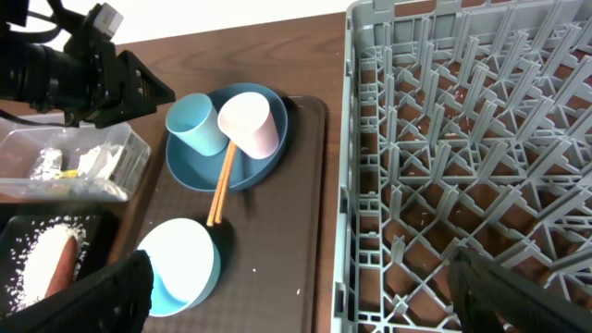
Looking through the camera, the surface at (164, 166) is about 525 millimeters away.
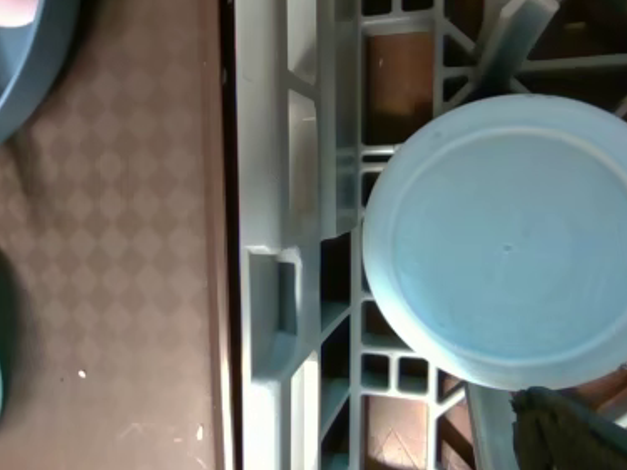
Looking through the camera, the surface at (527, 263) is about 105 millimeters away.
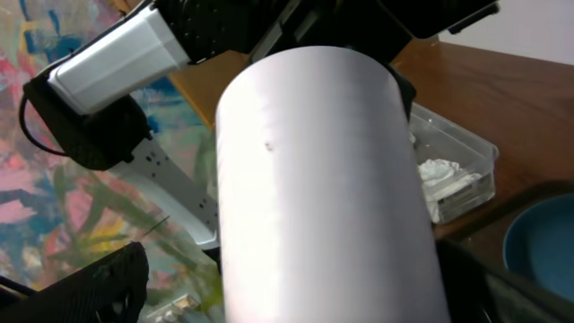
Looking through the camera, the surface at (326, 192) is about 72 millimeters away.
